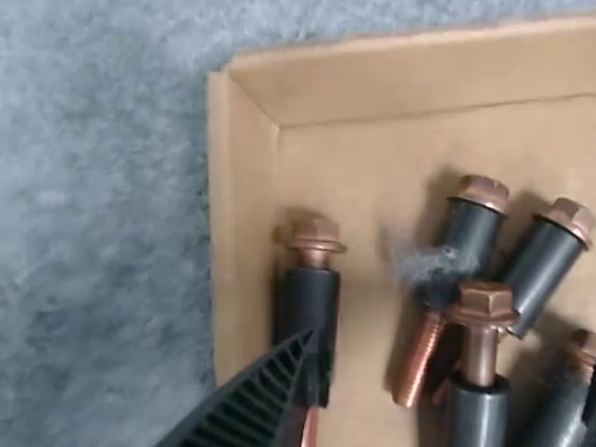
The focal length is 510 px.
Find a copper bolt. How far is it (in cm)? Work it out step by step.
Position in the image: (409, 384)
Endpoints: (402, 404), (436, 312)
Size in pixels = √((436 − 402)² + (404 − 312)²) = 98 px
Actual size ≈ 3.1 cm
Depth = focal length × actual size ÷ size in pixels = 510 × 3.1 ÷ 98 = 16.1 cm
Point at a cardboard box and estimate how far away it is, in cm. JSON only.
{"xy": [587, 108], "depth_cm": 18.0}
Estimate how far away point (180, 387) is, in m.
0.17
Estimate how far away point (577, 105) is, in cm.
18.0
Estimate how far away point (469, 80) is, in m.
0.16
